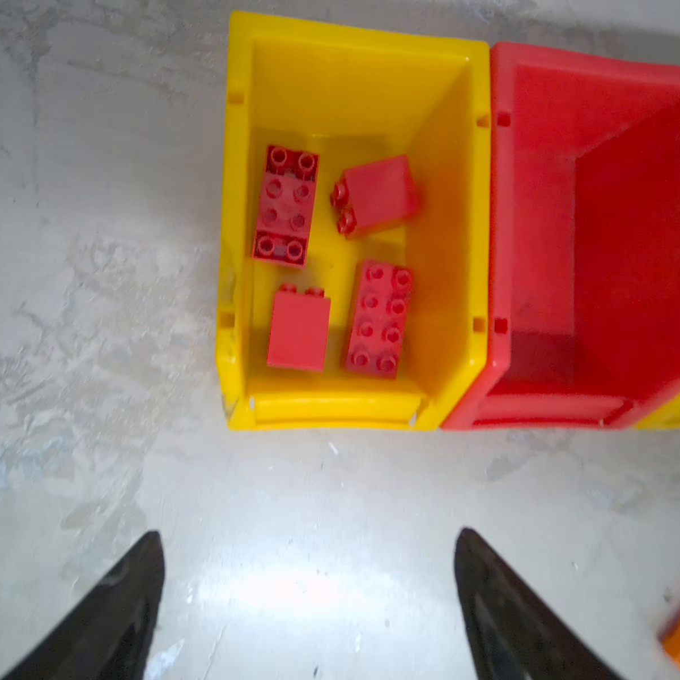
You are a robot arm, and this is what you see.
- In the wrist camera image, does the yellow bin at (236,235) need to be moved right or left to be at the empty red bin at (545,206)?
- Right.
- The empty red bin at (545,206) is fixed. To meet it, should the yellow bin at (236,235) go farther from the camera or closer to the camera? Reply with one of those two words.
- Farther.
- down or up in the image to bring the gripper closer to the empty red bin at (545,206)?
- Up.
